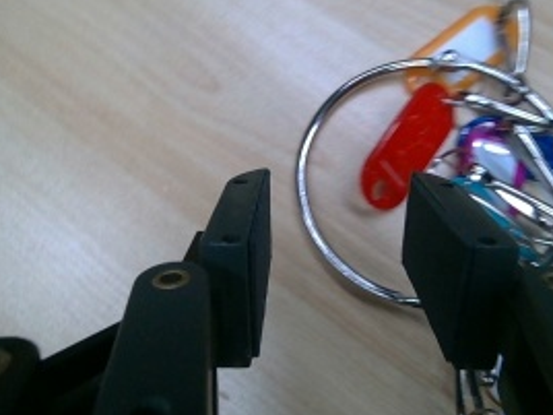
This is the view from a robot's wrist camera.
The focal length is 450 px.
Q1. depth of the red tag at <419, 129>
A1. Approximately 146 mm.

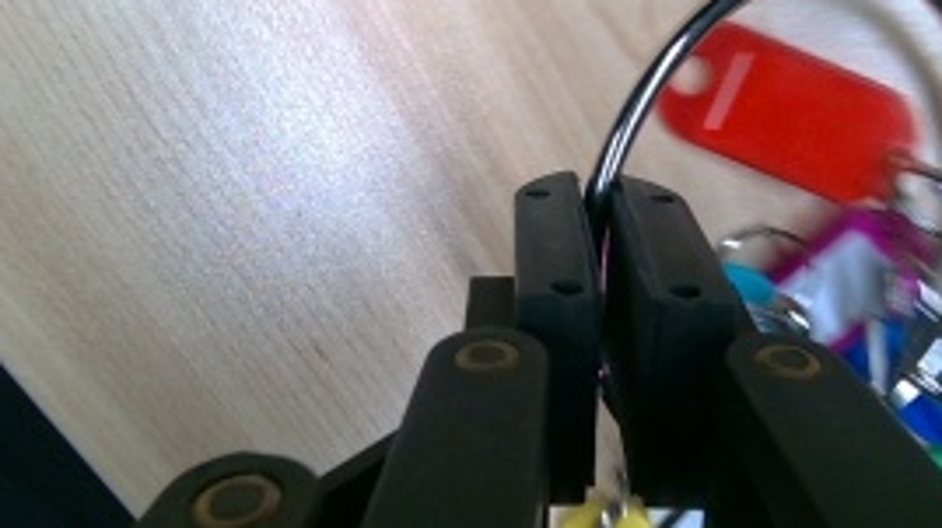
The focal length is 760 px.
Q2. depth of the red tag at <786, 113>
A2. Approximately 135 mm.

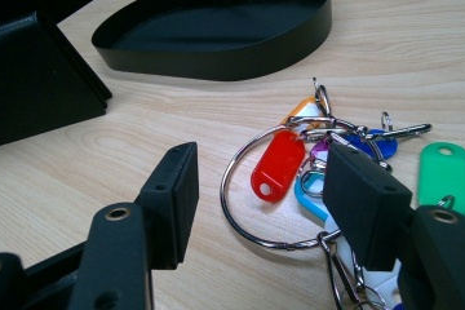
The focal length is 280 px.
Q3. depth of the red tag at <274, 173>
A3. Approximately 155 mm.

